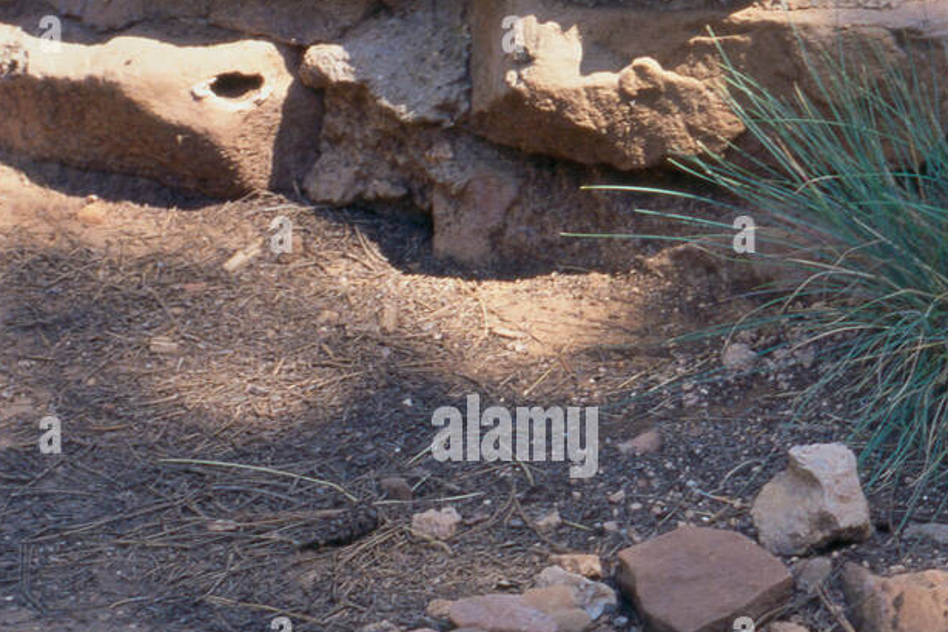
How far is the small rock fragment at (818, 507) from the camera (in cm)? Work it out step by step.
Edges: (750, 510), (870, 510)
True span ≈ 24.0 cm
Span in pixels = 870 - 750 = 120 px
Focal length ≈ 1810 px
Depth = focal length * true span / span in pixels = 1810 * 24.0 / 120 = 362.0 cm
